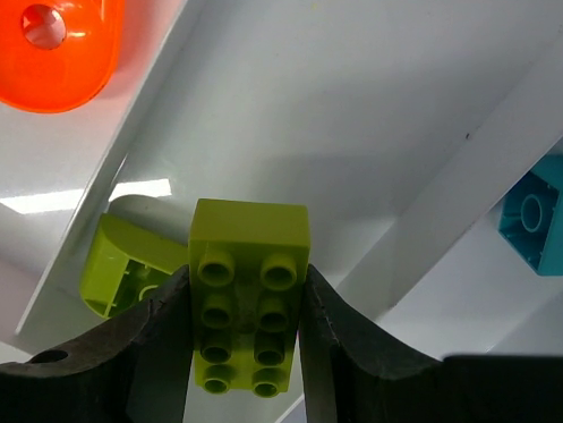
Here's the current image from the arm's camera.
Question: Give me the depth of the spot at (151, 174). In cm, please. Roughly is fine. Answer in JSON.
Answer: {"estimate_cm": 16}

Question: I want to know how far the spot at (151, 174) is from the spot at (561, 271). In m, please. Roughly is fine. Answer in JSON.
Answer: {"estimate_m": 0.15}

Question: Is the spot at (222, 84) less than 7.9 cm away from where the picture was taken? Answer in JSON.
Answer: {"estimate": false}

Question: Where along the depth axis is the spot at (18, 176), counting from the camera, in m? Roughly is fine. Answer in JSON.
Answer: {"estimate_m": 0.16}

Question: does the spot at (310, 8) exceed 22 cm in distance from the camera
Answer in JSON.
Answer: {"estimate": false}

